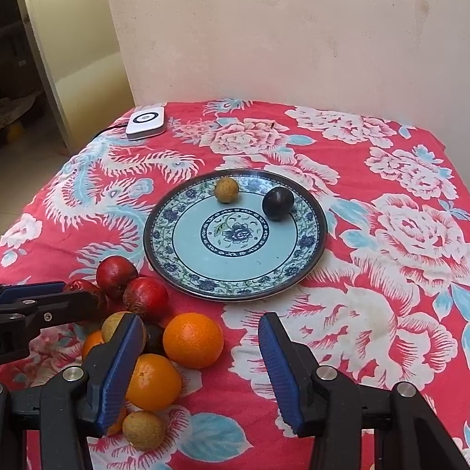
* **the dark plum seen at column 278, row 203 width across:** 25 mm
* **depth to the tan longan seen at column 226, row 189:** 247 mm
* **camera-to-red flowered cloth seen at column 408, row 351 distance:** 142 mm
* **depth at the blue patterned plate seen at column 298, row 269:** 191 mm
